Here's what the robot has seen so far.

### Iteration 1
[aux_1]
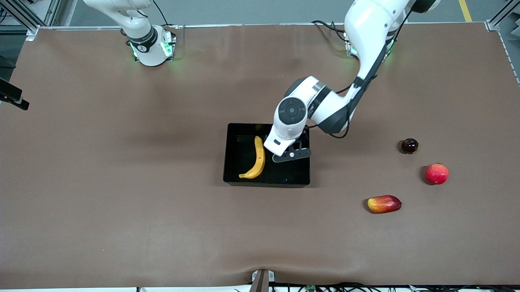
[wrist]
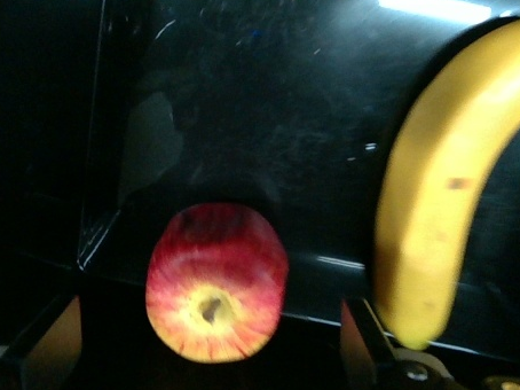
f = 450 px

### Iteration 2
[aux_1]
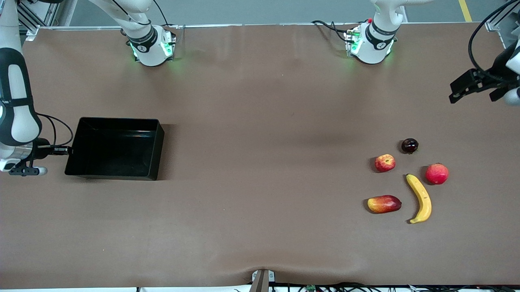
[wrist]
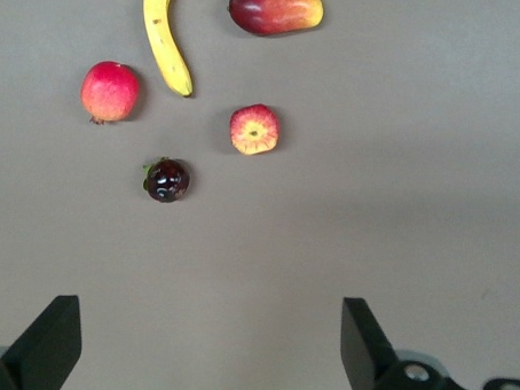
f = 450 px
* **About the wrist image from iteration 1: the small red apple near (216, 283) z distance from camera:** 190 mm
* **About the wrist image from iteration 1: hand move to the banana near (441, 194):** Right by 101 mm, up by 40 mm and forward by 38 mm
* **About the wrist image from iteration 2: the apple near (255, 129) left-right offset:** Right by 31 mm
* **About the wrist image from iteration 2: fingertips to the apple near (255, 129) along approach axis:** 418 mm
